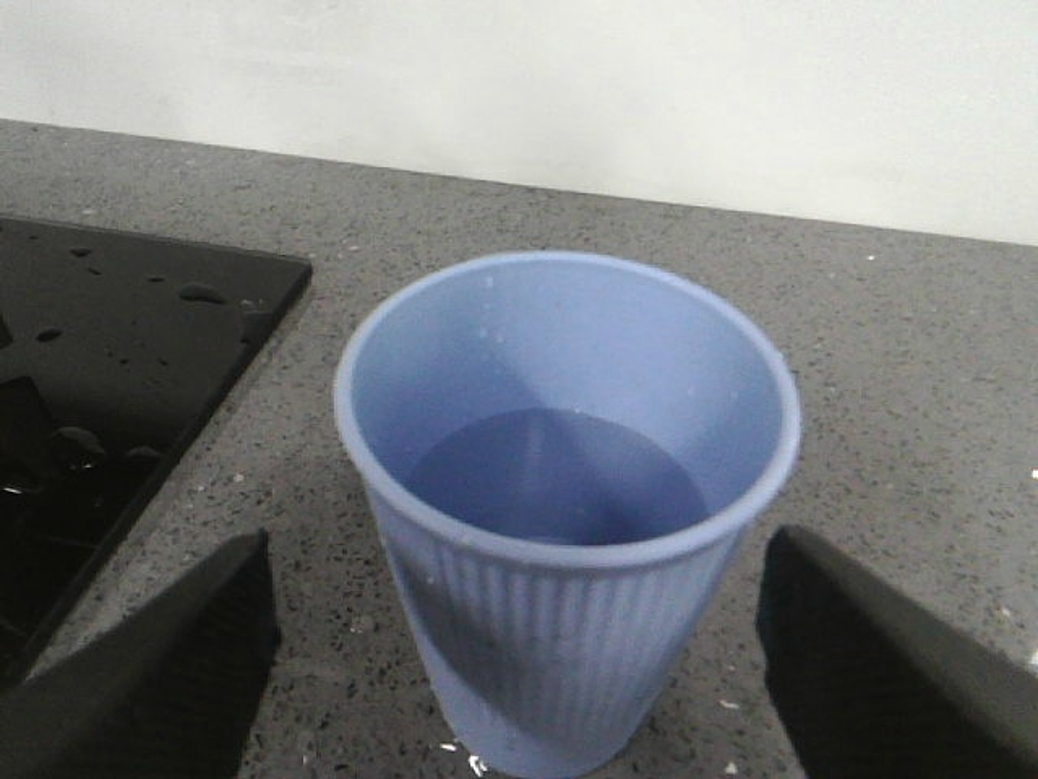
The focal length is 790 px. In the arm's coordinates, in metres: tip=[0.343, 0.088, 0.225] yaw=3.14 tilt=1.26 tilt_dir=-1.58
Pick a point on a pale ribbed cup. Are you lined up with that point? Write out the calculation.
Pale ribbed cup: at (549, 641)
Going straight down, the gripper lands at: (530, 588)
Gap right in the picture ≈ 0.003 m
Gap up in the picture ≈ 0.007 m (measured parallel to the ground, though from here the point appears below the landing spot)
Picture right, in the arm's axes = (cos(yaw), sin(yaw)) = (cos(3.14), sin(3.14)) = (-1.000, 0.002)
Picture up, in the arm's axes = (-sin(yaw), cos(yaw)) = (-0.002, -1.000)
Move = gap right × picture right + gap up × picture up = 0.003 × (-1.000, 0.002) + 0.007 × (-0.002, -1.000) = (-0.003, -0.007) m
New position = tip + move = (0.343, 0.088) + (-0.003, -0.007) = (0.340, 0.081) m
Distance to move = √((-0.003)² + (-0.007)²) = 0.008 m
Lined up (within 0.02 m)? 0.008 < 0.02, so yes
